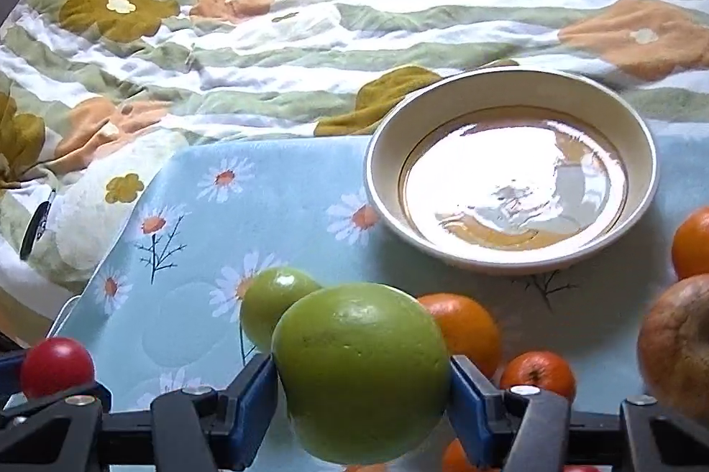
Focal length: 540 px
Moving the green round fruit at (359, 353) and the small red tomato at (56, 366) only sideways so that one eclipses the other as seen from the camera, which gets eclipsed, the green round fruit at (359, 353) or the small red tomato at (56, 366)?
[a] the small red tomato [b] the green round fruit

[a] the small red tomato

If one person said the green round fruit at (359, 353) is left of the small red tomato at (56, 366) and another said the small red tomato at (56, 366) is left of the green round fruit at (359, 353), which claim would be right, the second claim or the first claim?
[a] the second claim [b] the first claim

[a] the second claim

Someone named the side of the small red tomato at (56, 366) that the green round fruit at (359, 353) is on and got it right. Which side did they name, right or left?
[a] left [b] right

[b] right

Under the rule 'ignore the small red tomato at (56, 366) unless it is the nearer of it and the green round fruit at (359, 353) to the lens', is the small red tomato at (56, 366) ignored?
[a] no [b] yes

[b] yes

